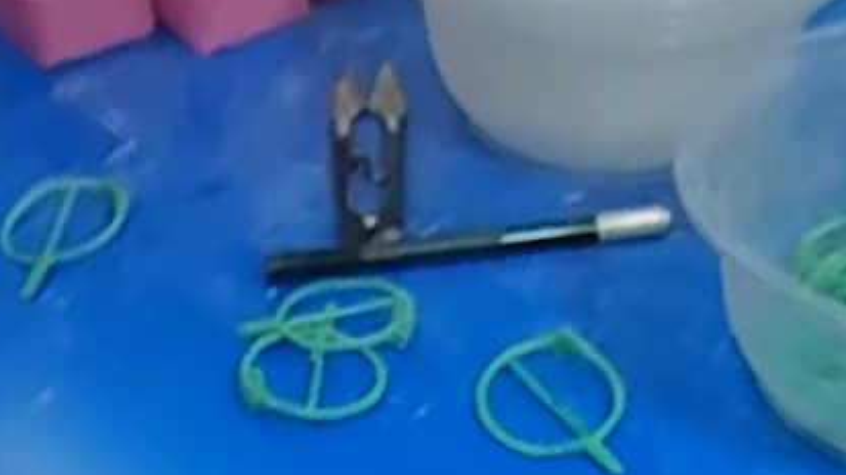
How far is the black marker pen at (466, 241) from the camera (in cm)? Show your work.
Opposite edges: (263, 270), (673, 220)
Actual span across the line of sight ~ 11.6 cm
Span in pixels = sqrt((673 - 263)**2 + (270 - 220)**2) = 413 px
Focal length ~ 1480 px
Depth = focal length * actual span / span in pixels = 1480 * 11.6 / 413 = 41.6 cm
